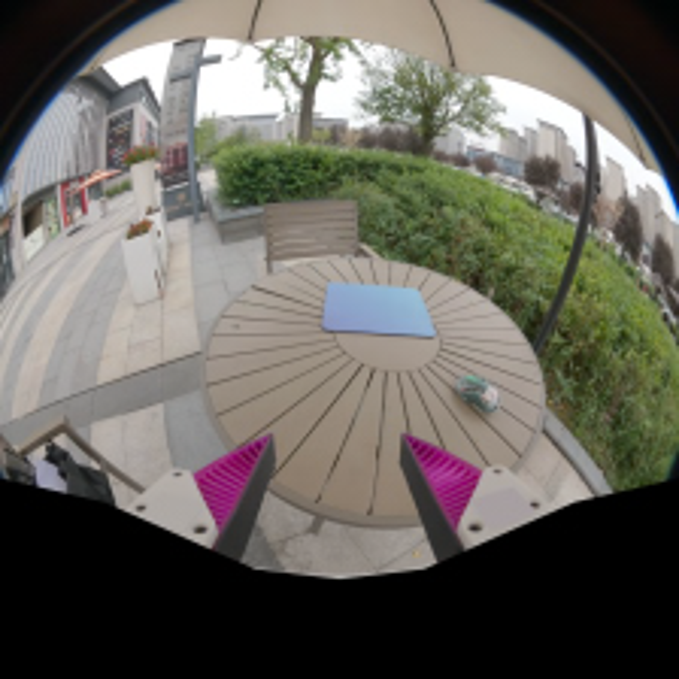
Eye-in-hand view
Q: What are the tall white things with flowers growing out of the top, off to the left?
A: Flower planters
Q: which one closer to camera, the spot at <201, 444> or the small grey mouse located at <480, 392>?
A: The small grey mouse located at <480, 392>
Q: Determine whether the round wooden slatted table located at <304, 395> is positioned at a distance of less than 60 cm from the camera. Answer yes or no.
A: Yes
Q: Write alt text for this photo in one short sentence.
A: A gripper reaches toward a round outdoor table beside a green hedge, under a pale umbrella.
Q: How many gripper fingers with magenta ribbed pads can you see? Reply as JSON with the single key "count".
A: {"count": 2}
